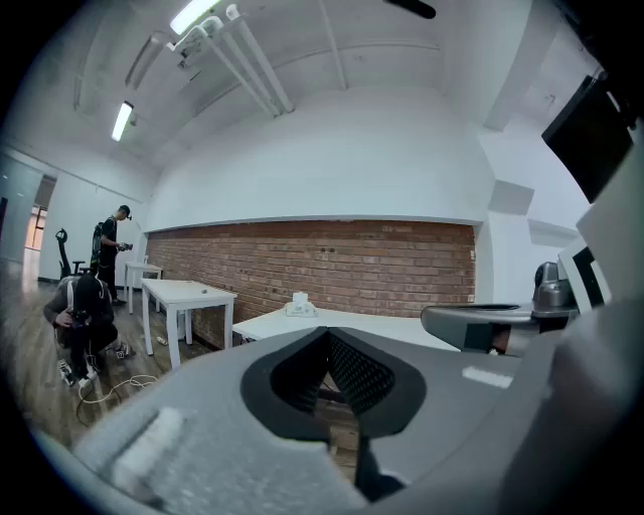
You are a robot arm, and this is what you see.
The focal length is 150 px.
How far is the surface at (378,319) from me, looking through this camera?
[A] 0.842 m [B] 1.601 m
[A]
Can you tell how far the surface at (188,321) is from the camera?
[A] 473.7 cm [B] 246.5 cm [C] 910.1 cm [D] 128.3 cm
[D]
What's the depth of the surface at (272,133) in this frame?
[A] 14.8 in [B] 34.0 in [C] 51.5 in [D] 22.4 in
[C]
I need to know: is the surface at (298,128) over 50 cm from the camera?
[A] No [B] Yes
[B]
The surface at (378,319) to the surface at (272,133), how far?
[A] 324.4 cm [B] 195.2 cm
[B]
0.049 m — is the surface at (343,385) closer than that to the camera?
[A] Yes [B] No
[B]
